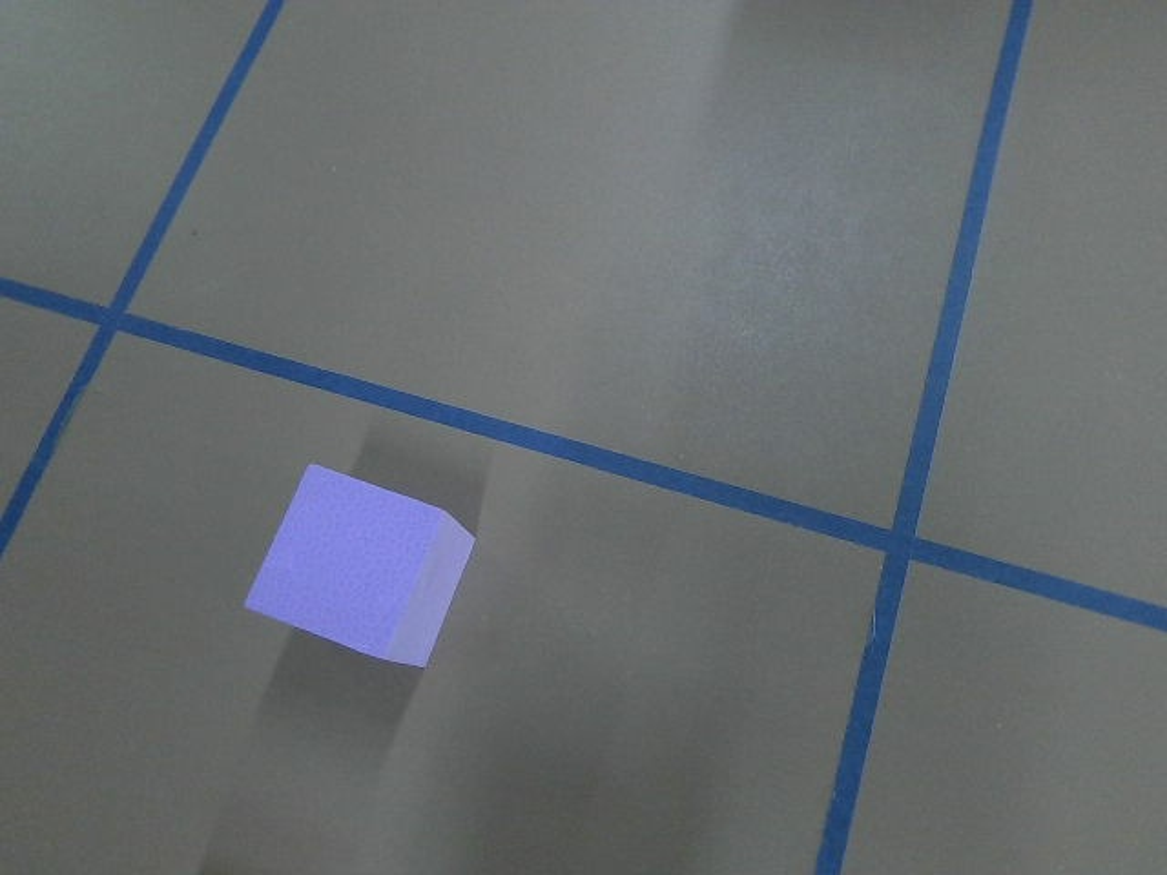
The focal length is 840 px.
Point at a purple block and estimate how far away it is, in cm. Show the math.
Position in the image: (361, 566)
Opposite edges: (278, 533), (450, 600)
Span in the image = √((450 − 278)² + (600 − 533)²) = 185 px
True span ≈ 7.8 cm
Distance = focal length × true span / span in the image = 840 × 7.8 / 185 = 35.4 cm
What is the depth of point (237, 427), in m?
0.412
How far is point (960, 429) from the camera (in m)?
0.385
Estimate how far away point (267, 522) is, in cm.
39.7
